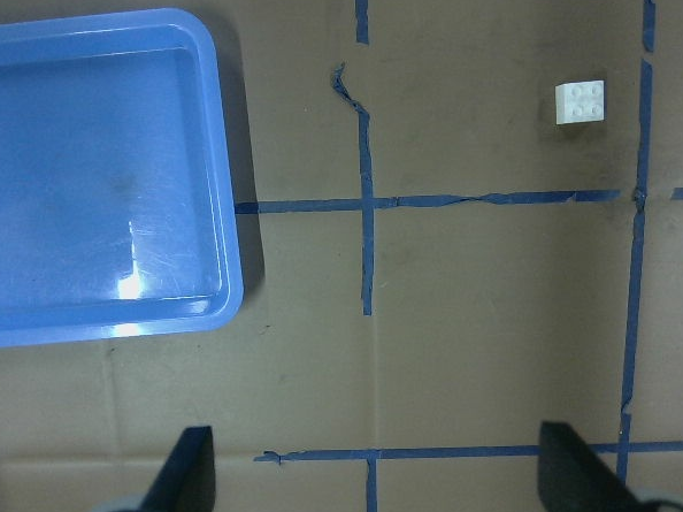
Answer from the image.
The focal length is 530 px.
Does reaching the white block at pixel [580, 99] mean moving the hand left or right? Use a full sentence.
From the hand's current position, the white block at pixel [580, 99] is to the right.

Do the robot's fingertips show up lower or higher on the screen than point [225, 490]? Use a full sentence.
In the image, the robot's fingertips appear higher than point [225, 490].

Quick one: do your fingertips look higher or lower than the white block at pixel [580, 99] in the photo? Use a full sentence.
In the photo, the fingertips appear lower than the white block at pixel [580, 99].

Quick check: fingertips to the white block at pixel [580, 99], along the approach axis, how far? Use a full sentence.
Measured along the approach axis, the fingertips are short of the white block at pixel [580, 99] by 0.290 metres.

